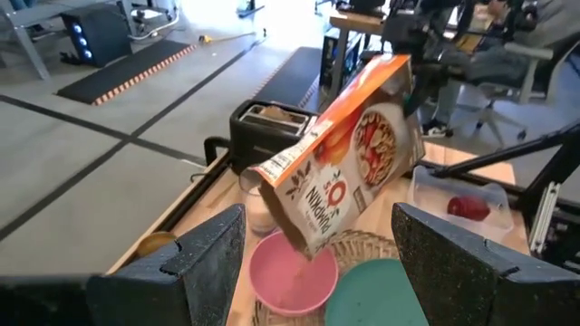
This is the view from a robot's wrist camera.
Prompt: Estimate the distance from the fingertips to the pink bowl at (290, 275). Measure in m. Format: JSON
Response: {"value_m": 0.443}

